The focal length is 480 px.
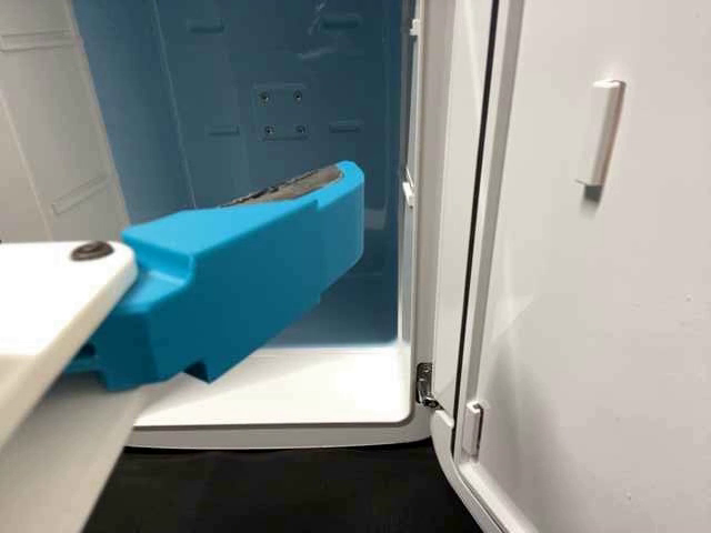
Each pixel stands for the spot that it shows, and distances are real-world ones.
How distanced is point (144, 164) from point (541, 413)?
0.383 metres

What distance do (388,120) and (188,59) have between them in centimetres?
18.3

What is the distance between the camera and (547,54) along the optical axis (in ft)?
0.594

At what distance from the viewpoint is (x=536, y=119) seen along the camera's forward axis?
0.192m

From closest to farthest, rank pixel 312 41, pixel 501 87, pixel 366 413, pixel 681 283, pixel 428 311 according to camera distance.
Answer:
pixel 681 283, pixel 501 87, pixel 428 311, pixel 366 413, pixel 312 41

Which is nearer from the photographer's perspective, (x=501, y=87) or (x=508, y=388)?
(x=501, y=87)

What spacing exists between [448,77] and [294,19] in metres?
0.229

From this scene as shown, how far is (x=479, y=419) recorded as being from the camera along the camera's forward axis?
274 mm

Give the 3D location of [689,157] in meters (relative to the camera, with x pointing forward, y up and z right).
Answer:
(0.142, 0.032, 0.098)

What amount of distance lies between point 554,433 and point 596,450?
0.91 inches

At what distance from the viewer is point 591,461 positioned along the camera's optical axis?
205 millimetres

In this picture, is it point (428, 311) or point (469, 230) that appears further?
point (428, 311)

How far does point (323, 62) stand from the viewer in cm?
42.6

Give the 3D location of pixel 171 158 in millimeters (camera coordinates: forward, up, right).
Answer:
(460, 103, -170)

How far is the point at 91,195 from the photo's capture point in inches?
12.42

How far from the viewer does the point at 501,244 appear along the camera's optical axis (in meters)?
0.227

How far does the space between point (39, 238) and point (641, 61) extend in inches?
11.67

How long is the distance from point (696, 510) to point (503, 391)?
0.097 m

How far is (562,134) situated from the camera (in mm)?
182

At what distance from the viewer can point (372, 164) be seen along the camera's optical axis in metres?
0.471

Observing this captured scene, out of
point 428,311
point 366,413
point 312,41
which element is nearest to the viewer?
point 428,311

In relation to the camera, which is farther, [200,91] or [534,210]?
[200,91]

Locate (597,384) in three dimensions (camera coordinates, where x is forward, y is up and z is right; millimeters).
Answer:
(193, -47, 97)
